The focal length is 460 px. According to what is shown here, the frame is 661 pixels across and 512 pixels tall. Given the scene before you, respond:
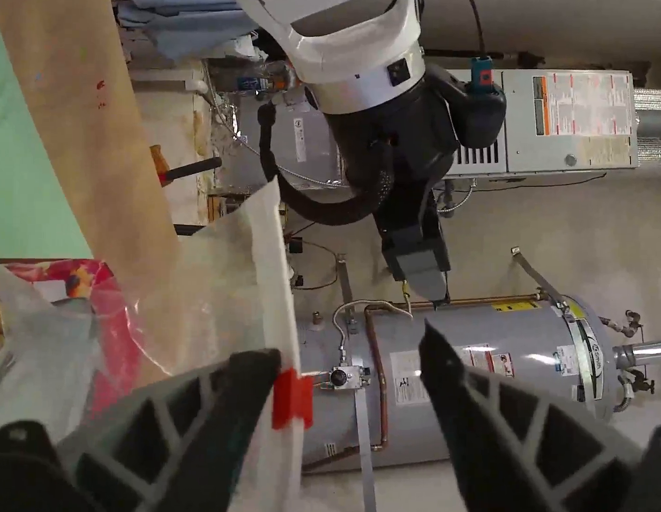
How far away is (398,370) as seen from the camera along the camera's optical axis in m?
1.643

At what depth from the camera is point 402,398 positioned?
5.314 ft

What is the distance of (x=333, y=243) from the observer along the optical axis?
2181 mm

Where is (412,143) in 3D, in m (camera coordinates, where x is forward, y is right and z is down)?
(0.277, 0.051, -0.071)

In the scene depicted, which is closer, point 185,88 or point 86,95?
point 86,95

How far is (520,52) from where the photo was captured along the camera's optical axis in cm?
198.9

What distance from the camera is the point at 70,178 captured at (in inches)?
11.52

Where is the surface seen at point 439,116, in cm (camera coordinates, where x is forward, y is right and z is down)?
(28.2, 7.0, -9.0)

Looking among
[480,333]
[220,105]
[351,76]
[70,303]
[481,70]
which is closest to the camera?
[70,303]

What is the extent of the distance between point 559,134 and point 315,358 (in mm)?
1151

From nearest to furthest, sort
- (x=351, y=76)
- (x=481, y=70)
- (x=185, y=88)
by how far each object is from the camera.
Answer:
(x=351, y=76), (x=481, y=70), (x=185, y=88)

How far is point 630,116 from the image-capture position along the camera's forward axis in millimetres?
1430

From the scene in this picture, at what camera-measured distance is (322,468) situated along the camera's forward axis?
1.788m

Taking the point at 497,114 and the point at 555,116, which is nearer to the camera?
the point at 497,114

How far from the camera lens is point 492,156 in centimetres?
143.5

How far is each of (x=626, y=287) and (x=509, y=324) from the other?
104.3 cm

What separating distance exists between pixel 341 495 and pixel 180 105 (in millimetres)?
1493

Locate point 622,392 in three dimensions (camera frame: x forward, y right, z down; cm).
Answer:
(185.7, 128.7, 61.4)

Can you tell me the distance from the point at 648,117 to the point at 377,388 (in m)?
1.398

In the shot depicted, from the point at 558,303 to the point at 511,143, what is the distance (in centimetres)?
78.9

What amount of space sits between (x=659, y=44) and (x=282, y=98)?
1.738 metres

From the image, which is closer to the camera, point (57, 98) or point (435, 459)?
point (57, 98)

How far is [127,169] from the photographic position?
38.1 cm
